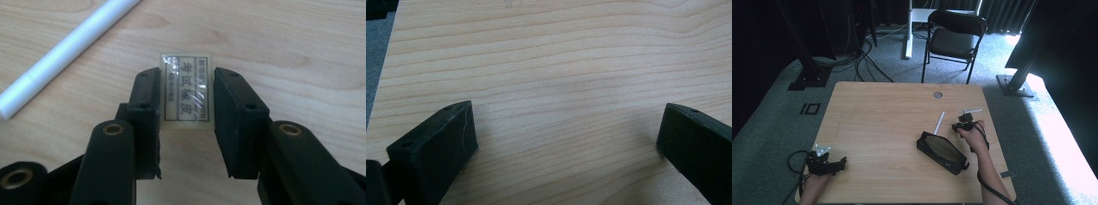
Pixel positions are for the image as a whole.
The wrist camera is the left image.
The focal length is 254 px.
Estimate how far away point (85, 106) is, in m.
0.141
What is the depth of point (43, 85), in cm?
14.2
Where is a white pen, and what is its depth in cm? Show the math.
Position in the image: (89, 29)
Endpoints: (79, 26), (93, 42)
Apparent size = √((93 - 79)² + (42 - 26)²) = 21 px
Actual size ≈ 1.2 cm
Depth = focal length · actual size / apparent size = 254 · 1.2 / 21 = 14.5 cm
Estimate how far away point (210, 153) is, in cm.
12.8
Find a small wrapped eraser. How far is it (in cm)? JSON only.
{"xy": [188, 89], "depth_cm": 10.5}
